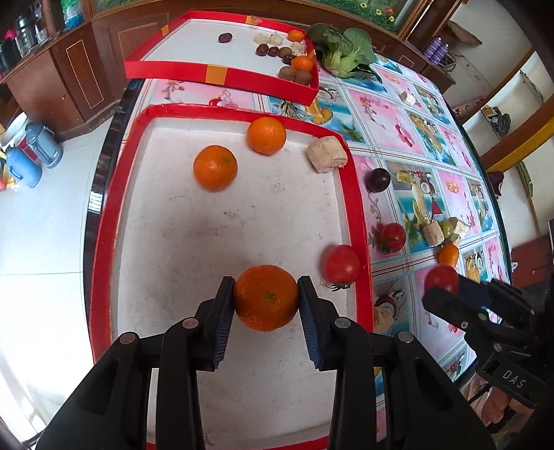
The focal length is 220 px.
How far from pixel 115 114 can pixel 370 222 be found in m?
0.319

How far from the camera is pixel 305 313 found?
3.75 inches

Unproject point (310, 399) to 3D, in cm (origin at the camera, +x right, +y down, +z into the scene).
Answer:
(3.2, 15.1, 14.1)

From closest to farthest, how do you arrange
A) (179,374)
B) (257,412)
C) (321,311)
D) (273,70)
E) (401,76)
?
(179,374) < (321,311) < (257,412) < (273,70) < (401,76)

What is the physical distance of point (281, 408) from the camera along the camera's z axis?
132 mm

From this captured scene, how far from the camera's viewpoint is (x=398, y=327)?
7.38 inches

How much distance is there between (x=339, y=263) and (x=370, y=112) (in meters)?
0.267

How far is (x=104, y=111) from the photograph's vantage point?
2.877 feet

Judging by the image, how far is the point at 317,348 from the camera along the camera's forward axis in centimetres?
7.1

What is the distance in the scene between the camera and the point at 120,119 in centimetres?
17.4

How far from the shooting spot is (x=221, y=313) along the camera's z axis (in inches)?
3.35

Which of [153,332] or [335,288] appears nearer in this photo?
[153,332]

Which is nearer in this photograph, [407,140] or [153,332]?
[153,332]

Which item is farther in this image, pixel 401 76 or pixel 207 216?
pixel 401 76

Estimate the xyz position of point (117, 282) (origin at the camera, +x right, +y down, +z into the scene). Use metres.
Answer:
(-0.121, 0.044, 0.127)

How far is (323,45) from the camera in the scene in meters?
0.282

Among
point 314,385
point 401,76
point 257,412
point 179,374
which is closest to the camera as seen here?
point 179,374

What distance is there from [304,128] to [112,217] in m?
0.190

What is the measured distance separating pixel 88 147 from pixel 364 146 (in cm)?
143.6

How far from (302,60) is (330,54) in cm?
7.4

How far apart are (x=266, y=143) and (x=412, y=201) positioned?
20.8cm

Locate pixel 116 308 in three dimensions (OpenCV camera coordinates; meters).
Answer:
(-0.120, 0.064, 0.121)

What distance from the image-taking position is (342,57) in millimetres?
268
